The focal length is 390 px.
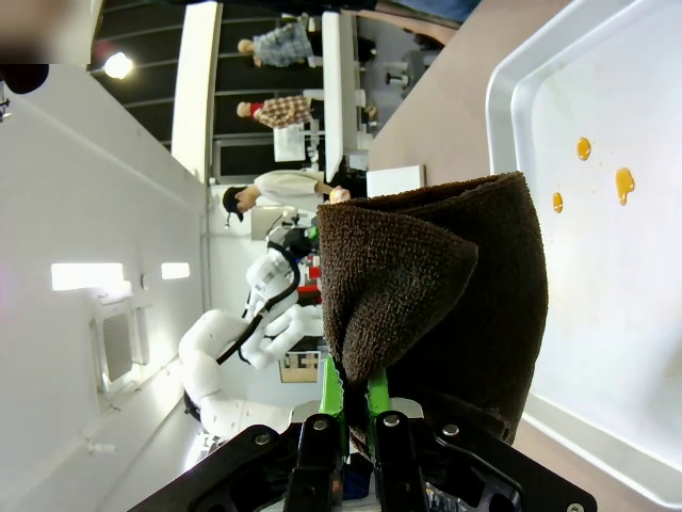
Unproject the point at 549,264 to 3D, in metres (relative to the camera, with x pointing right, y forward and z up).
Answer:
(0.199, 0.336, 0.000)

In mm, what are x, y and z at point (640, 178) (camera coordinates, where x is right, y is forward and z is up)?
(214, 214, 61)

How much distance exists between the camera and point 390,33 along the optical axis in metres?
3.099

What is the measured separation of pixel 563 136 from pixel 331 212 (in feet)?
0.946

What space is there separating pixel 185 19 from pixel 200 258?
13.242ft

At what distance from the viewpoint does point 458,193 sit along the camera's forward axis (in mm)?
128

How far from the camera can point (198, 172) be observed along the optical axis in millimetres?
5567

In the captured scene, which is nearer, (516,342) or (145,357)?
(516,342)

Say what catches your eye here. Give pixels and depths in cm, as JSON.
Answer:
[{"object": "cloth", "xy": [437, 308], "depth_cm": 11.5}]

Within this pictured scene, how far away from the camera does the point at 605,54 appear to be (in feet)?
0.733

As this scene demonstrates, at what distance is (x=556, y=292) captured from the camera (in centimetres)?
32.6

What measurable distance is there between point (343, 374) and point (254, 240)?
6.129 m

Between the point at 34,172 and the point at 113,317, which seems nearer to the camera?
the point at 34,172

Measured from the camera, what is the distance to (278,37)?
439.2cm

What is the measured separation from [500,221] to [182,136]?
626.4cm

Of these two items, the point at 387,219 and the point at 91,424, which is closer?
the point at 387,219

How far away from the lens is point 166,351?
3.931m

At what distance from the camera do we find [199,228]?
572.7cm
